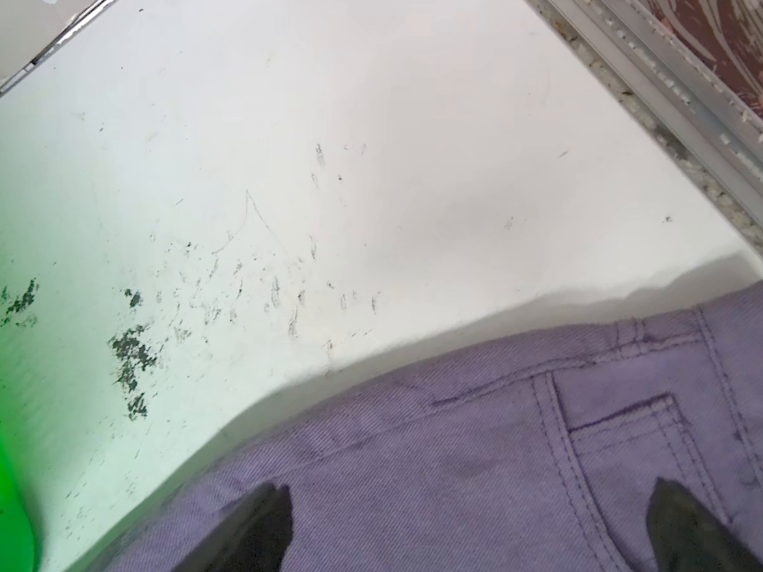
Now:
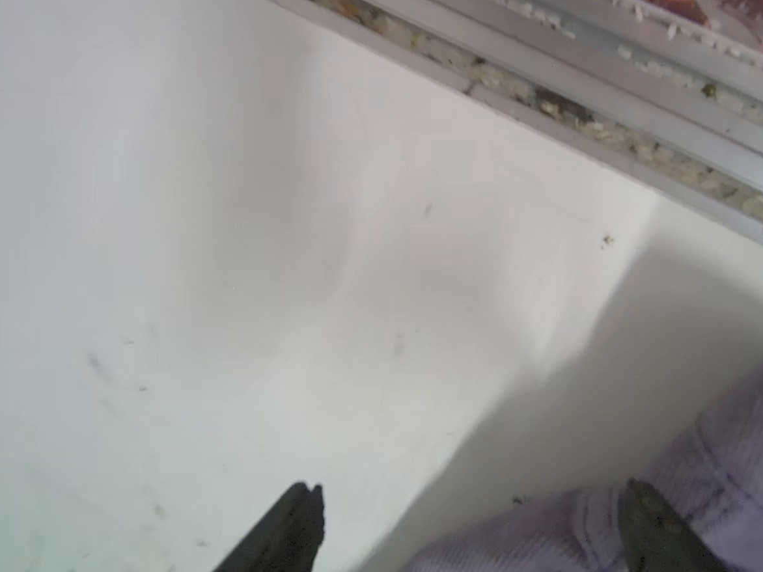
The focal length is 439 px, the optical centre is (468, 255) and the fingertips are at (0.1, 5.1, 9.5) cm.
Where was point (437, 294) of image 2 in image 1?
[549, 204]
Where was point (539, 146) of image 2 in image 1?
[650, 148]
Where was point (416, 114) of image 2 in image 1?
[582, 98]
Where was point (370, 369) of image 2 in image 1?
[485, 229]
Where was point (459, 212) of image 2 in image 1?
[584, 164]
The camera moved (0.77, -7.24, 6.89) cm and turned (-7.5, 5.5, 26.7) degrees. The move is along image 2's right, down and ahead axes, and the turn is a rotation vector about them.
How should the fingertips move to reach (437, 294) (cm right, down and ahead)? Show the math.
Match in image 1: (549, 204)
Lens distortion: small
Corrected for the turn = (549, 204) rotated by (7.5, -5.5, -26.7) degrees = (464, 125)
Parallax in y = 125 - 294 = -169 px
Pixels from centre = 125 - 255 = -130 px
Depth = (focal length × move down - pixels from centre × move ahead) / parallax = (439 × (-7.24) - (-130) × 6.89) / (-169) = (-3178.36 - (-895.7)) / (-169) = -2282.66 / (-169) = 13.5 cm
Right of the camera = (x - centre x) × depth / focal length = (437 - 468) × 13.5 / 439 = -1.0 cm
Down from the camera = (y - centre y) × depth / focal length = (294 - 255) × 13.5 / 439 = 1.2 cm
From the fingertips = (right, down, depth) - fingertips = (-1.0, 1.2, 13.5) - (0.1, 5.1, 9.5) = (-1.1, -3.9, 4.0) cm
Between the fingers? no
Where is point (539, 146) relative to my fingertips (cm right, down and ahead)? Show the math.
Match in image 1: (650, 148)
Lens distortion: small
Corrected for the turn = (650, 148) rotated by (7.5, -5.5, -26.7) degrees = (530, 27)
Parallax in y = 27 - 146 = -119 px
Pixels from centre = 27 - 255 = -228 px
Depth = (focal length × move down - pixels from centre × move ahead) / parallax = (439 × (-7.24) - (-228) × 6.89) / (-119) = (-3178.36 - (-1570.92)) / (-119) = -1607.44 / (-119) = 13.5 cm
Right of the camera ≈ 2.2 cm
Down from the camera ≈ -3.1 cm
From the fingertips = (right, down, depth) - fingertips = (2.2, -3.1, 13.5) - (0.1, 5.1, 9.5) = (2.1, -8.2, 4.0) cm
Between the fingers? no
